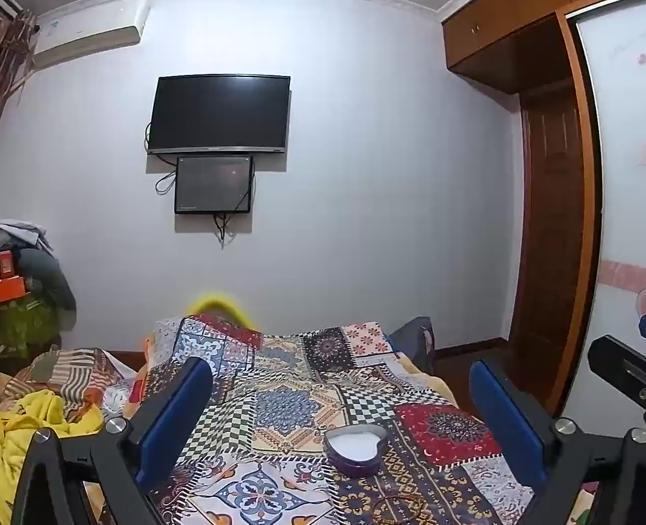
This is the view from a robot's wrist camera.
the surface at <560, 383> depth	97.2cm.
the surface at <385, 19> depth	155.6cm.
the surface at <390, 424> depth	48.8cm.
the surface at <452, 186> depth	182.9cm.
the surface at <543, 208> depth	172.2cm.
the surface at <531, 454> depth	5.7cm.
